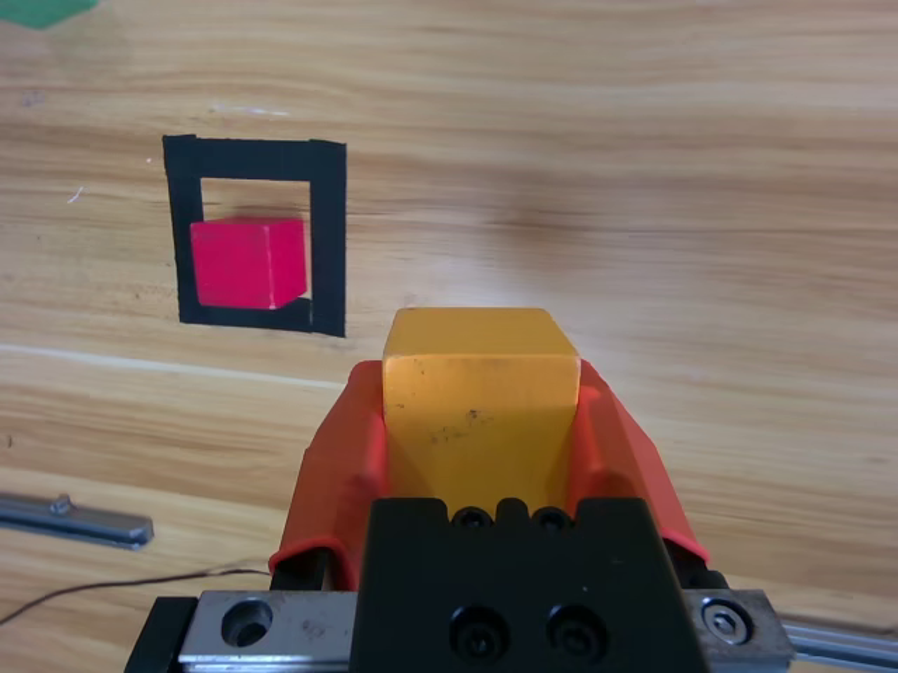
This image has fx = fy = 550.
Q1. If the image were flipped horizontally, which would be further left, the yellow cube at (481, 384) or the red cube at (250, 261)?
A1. the yellow cube

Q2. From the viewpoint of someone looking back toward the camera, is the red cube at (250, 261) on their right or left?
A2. right

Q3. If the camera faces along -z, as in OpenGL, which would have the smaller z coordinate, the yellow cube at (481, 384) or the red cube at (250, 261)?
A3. the red cube

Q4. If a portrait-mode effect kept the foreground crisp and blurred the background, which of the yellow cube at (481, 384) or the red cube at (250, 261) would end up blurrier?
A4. the red cube

